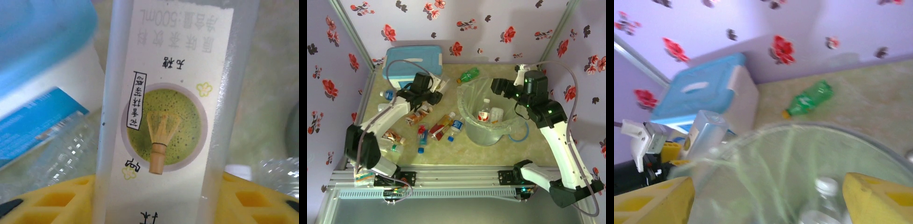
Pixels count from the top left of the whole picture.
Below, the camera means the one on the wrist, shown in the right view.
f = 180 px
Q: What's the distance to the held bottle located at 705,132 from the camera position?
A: Around 35.4 centimeters.
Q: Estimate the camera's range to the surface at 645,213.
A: Close to 5.9 centimeters.
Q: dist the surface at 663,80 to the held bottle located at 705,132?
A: roughly 65.7 centimeters
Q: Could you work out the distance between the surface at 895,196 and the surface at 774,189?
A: The distance is about 25.1 centimeters.
